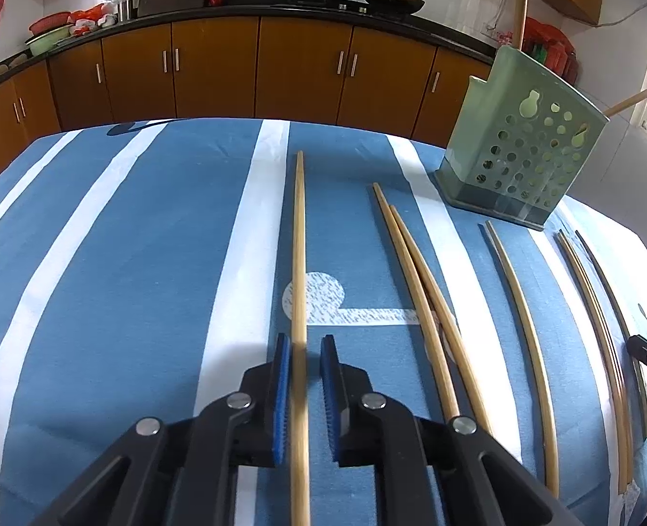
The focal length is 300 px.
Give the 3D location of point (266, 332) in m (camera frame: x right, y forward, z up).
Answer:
(-0.026, 0.132, -0.032)

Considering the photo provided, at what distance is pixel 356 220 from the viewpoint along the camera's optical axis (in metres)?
0.195

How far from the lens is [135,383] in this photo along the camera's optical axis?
4.01 inches

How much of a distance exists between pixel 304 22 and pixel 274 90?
1.129ft

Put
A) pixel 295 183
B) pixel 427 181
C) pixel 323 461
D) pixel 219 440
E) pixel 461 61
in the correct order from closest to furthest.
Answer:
pixel 219 440
pixel 323 461
pixel 295 183
pixel 427 181
pixel 461 61

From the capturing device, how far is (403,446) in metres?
0.059

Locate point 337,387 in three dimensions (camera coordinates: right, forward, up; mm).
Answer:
(5, 86, -38)

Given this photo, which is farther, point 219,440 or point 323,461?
point 323,461

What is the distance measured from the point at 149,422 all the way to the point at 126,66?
1503mm

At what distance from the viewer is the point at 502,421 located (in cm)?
11.6

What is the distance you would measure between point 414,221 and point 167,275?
16.7cm

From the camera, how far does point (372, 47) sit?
3.226ft

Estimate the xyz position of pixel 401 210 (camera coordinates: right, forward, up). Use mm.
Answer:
(58, 213, 39)

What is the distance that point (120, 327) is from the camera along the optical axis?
11.7 centimetres

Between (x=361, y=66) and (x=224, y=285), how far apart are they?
49.62 inches

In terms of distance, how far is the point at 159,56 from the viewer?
0.900 m

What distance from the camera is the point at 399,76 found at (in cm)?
108.5

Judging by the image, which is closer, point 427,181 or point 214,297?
point 214,297

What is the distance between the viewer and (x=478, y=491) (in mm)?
43

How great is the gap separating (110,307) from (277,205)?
122 millimetres

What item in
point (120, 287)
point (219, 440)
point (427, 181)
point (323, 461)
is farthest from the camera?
point (427, 181)

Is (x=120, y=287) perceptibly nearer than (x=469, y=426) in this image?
No

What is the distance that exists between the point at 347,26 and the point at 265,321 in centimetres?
125.9
